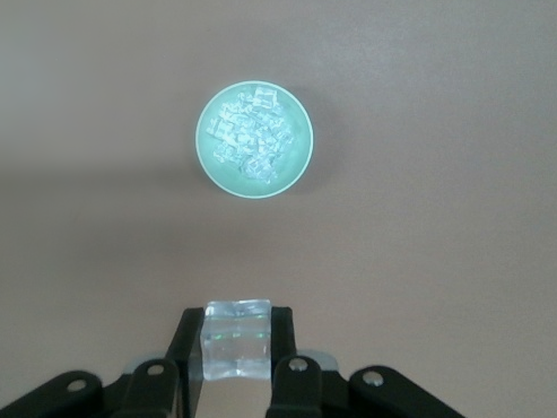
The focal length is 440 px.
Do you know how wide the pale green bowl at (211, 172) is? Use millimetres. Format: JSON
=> {"answer_mm": 137}
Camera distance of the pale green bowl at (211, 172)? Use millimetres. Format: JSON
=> {"answer_mm": 520}
